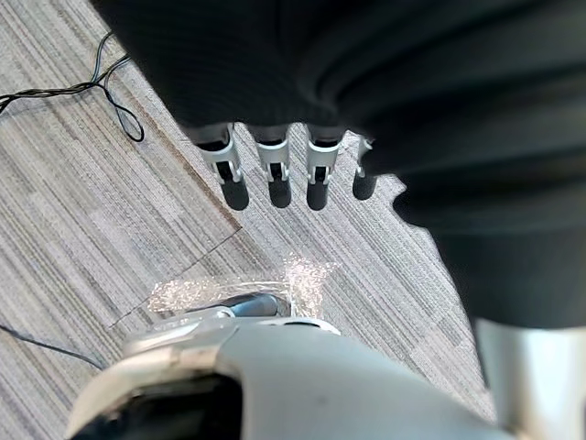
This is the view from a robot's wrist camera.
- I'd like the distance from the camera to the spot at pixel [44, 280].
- 52 centimeters
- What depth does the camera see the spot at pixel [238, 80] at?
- 7 centimeters
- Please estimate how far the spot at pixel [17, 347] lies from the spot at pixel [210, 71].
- 70 centimeters
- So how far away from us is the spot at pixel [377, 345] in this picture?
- 58 centimeters
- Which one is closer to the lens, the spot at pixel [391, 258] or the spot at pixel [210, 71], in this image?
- the spot at pixel [210, 71]
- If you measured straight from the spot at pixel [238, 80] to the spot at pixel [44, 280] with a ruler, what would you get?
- 66 centimeters
